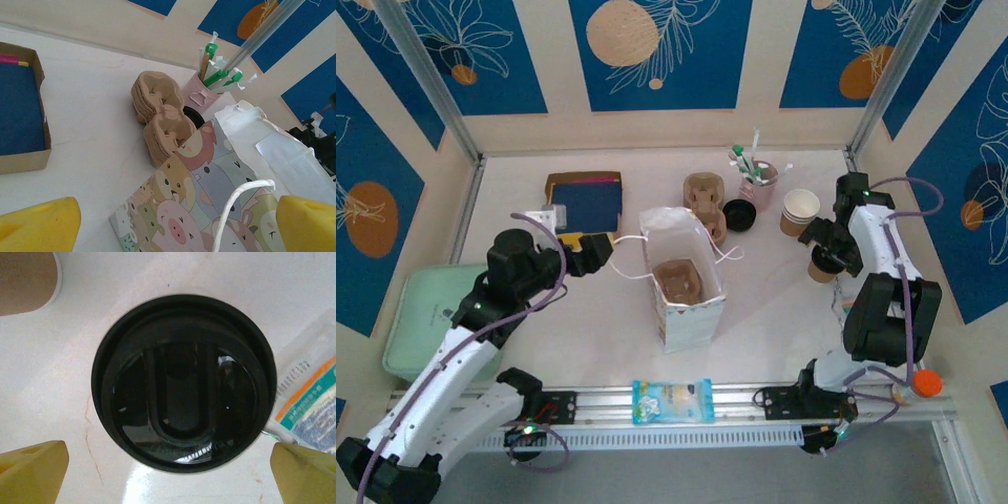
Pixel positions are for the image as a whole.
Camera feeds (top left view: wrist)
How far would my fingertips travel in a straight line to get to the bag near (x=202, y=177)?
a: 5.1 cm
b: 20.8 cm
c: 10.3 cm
c
